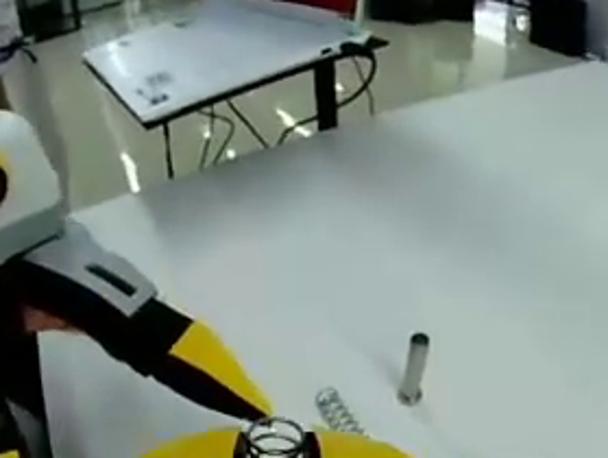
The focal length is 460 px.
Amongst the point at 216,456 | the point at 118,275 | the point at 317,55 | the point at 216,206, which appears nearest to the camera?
the point at 216,456

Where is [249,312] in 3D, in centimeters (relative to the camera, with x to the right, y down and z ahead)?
(-4.3, 6.7, 36.1)

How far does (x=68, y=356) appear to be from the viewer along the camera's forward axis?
12.92 inches

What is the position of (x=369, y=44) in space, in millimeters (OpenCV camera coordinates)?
(72, -195, 460)

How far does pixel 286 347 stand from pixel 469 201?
25.9 centimetres

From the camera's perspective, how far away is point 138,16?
179.14 inches

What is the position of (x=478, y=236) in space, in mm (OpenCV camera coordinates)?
(166, 7, 418)

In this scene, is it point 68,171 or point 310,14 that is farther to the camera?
point 68,171

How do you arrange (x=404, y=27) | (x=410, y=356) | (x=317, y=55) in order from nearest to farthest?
(x=410, y=356), (x=317, y=55), (x=404, y=27)

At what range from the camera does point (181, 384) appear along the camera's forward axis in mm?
166

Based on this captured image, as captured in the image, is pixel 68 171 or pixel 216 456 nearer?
pixel 216 456

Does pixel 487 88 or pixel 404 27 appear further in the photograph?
pixel 404 27

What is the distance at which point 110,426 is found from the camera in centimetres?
27.7

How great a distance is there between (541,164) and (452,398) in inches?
14.35

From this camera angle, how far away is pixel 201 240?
0.445m

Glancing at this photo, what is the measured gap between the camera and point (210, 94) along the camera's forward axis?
1.315ft

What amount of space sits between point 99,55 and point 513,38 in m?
4.566

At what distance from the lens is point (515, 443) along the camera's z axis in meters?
0.246

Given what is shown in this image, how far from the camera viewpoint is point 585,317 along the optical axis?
322 millimetres

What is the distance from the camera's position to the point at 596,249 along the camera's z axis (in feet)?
1.263

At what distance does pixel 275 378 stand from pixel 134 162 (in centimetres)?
213.9

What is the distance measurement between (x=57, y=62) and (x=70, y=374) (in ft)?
15.828

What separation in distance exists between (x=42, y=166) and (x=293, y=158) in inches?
16.77
